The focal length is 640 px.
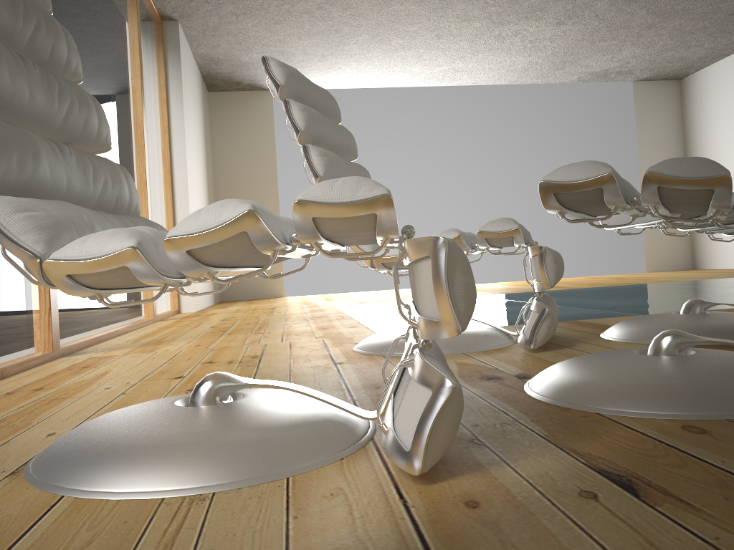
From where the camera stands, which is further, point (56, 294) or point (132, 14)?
point (132, 14)

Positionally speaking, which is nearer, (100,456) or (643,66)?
(100,456)

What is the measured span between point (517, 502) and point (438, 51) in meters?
6.31

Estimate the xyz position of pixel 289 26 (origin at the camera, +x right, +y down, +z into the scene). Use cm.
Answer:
(-69, -203, 560)

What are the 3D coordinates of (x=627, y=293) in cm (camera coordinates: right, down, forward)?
(168, 25, 410)

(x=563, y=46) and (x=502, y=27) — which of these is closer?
(x=502, y=27)

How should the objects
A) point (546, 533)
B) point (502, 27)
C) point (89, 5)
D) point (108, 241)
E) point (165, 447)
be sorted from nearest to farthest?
point (546, 533) < point (108, 241) < point (165, 447) < point (89, 5) < point (502, 27)

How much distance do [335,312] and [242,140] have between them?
3.98 m

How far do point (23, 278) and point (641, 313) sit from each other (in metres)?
2.45

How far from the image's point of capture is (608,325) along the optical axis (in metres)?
2.37

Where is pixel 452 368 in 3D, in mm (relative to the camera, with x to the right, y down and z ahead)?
(218, 286, 1615)

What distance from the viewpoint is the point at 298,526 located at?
2.20 ft

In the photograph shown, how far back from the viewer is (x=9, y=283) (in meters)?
2.10

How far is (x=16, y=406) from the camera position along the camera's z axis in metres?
1.47

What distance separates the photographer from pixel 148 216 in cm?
427

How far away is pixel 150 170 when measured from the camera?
4.52 meters

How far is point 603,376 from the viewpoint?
1148 mm

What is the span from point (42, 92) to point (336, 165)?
3.56 feet

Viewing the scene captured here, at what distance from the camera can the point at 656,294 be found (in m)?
3.86

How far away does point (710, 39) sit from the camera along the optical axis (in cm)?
666

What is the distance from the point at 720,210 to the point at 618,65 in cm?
710

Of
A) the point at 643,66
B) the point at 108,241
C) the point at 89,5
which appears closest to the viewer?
the point at 108,241

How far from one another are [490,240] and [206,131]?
5.73 m
